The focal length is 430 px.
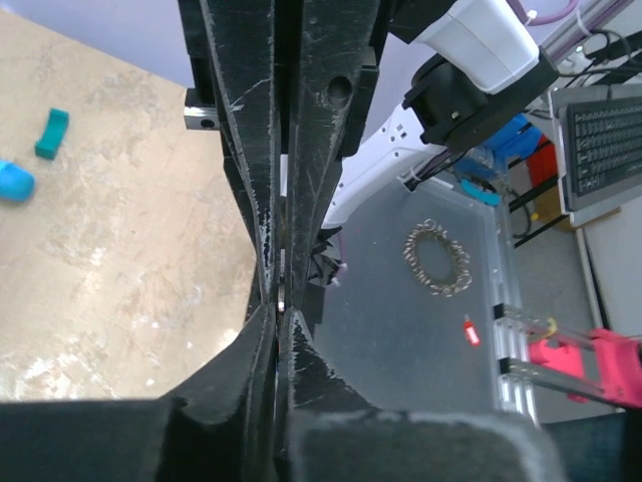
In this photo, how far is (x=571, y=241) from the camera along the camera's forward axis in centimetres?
276.8

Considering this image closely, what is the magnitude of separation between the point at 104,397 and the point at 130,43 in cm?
59.7

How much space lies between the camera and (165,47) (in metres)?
0.754

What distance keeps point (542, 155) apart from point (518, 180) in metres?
0.202

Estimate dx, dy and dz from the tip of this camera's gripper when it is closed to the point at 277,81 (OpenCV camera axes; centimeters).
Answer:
(0.1, -7.5, -1.4)

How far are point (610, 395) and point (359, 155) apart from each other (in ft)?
2.612

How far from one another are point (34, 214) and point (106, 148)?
15.5 centimetres

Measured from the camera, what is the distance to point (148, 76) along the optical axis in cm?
76.8

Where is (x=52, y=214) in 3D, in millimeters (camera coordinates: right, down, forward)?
(-377, -37, 585)

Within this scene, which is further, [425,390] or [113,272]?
[425,390]

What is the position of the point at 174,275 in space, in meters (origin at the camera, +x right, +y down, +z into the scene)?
(-0.219, 0.052, 0.630)

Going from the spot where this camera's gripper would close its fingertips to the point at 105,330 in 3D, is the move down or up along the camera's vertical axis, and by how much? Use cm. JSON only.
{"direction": "down", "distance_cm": 9.3}

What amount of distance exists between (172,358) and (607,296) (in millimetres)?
2684

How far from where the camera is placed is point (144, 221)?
645mm

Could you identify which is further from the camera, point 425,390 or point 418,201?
point 418,201

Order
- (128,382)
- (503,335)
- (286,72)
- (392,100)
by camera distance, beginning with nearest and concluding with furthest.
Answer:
(286,72) < (128,382) < (392,100) < (503,335)

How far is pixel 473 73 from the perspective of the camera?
0.387 metres

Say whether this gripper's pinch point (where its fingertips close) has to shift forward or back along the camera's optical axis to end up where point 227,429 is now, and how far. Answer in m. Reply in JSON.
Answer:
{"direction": "back", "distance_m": 0.097}

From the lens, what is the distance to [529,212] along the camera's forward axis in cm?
236.1

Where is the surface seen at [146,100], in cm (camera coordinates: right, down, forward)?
(-30.6, -24.5, 74.2)

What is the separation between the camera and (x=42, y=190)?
0.593 metres

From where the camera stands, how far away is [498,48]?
36.2 centimetres

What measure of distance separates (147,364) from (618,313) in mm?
2660

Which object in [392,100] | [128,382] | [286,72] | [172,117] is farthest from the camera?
[392,100]

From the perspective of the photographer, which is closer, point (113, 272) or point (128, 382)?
point (128, 382)

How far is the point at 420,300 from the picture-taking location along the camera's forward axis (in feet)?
2.705

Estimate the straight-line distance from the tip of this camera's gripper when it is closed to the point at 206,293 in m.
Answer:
0.522
